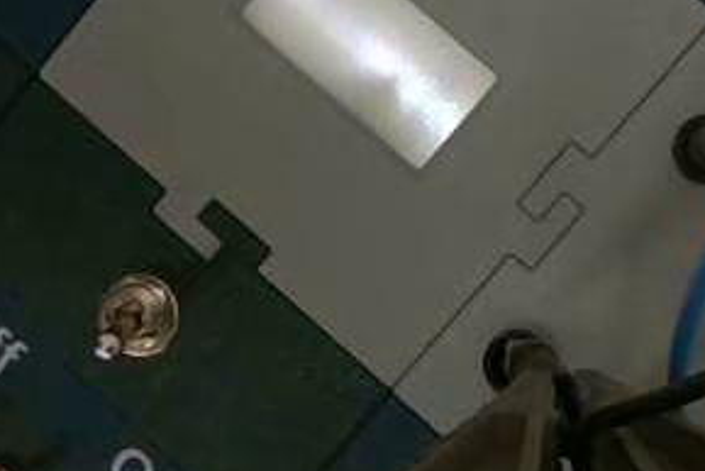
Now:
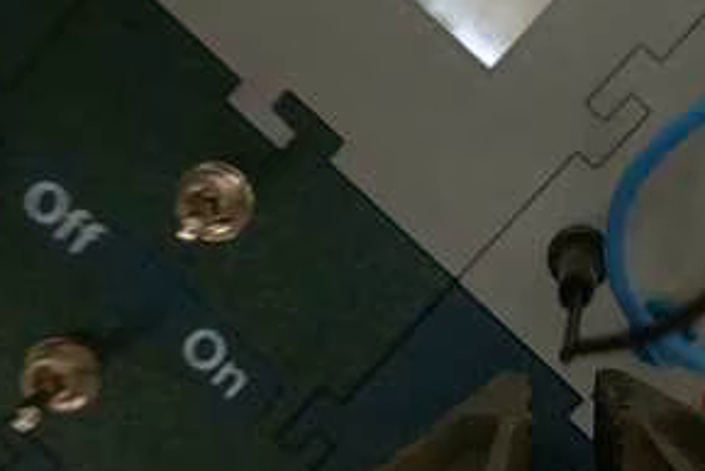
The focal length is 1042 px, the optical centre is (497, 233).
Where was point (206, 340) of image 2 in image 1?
[133, 460]
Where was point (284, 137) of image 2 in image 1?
[210, 248]
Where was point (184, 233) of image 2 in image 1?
[103, 350]
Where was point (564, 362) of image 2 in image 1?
out of view
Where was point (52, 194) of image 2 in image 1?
out of view
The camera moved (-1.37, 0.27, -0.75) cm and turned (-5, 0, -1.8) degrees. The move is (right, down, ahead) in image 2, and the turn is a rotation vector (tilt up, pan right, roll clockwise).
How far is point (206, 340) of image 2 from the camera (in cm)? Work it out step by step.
In image 1: (133, 460)
Lens distortion: small
Without the rotation = (133, 460) rotated by (5, 0, 1.8) degrees = (133, 355)
Parallax in x = 133 - 206 = -73 px
Pixels from centre = 133 - 497 = -364 px
Depth = (focal length · move right - pixels from centre · move ahead) / parallax = (1042 · (-1.37) - (-364) · (-0.75)) / (-73) = (-1427.54 - 273) / (-73) = -1700.54 / (-73) = 23.3 cm
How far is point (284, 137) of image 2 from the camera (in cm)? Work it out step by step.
In image 1: (210, 248)
Lens distortion: small
Without the rotation = (210, 248) rotated by (5, 0, 1.8) degrees = (210, 148)
Parallax in x = 210 - 284 = -74 px
Pixels from centre = 210 - 497 = -287 px
Depth = (focal length · move right - pixels from centre · move ahead) / parallax = (1042 · (-1.37) - (-287) · (-0.75)) / (-74) = (-1427.54 - 215.25) / (-74) = -1642.79 / (-74) = 22.2 cm
